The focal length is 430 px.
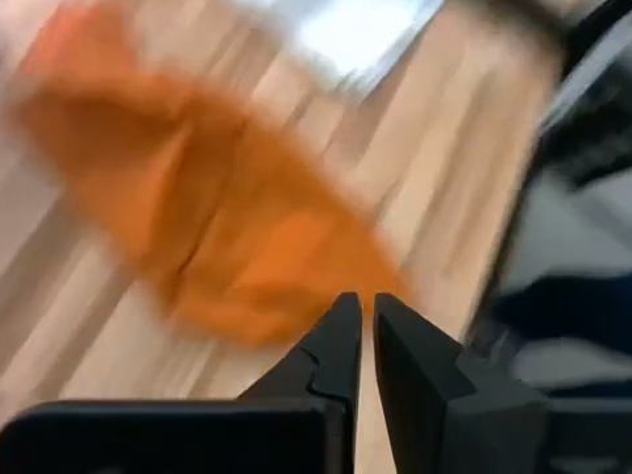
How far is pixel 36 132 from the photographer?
375 millimetres

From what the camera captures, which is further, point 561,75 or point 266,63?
point 561,75

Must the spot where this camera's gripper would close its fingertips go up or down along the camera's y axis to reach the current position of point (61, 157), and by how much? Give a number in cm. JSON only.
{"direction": "up", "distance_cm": 8.8}

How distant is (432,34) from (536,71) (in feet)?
0.54

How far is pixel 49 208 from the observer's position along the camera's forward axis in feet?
1.21

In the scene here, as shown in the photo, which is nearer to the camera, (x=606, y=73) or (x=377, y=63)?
(x=377, y=63)

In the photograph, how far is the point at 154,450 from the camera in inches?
1.41

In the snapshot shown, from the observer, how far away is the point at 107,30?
0.40 metres

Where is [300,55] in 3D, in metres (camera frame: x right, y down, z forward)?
(-0.016, -0.196, 0.464)

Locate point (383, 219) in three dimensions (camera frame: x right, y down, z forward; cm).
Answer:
(7.3, -1.9, 45.6)

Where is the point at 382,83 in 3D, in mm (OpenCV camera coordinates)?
(78, -179, 494)

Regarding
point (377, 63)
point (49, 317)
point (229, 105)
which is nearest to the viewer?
point (49, 317)

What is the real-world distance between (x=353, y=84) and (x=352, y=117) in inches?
1.40

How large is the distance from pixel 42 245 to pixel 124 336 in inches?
3.97

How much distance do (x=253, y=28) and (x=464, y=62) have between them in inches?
10.59

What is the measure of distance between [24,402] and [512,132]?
583 millimetres

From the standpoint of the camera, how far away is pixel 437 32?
537 mm

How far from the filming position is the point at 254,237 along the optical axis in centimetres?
39.7

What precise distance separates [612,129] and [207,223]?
615 millimetres

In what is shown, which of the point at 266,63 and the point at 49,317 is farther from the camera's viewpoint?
the point at 266,63

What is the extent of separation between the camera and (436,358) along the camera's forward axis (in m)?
0.07

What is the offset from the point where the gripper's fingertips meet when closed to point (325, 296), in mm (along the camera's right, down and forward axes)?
(-5, 35, 283)

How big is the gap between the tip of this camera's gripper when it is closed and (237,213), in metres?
0.30

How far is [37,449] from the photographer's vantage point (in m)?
0.04

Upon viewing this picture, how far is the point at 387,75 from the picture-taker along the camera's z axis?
0.50 m

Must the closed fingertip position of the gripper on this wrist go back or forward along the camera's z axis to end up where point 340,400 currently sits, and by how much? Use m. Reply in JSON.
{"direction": "back", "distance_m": 0.052}

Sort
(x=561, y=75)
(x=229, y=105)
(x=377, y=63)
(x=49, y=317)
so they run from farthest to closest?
(x=561, y=75)
(x=377, y=63)
(x=229, y=105)
(x=49, y=317)
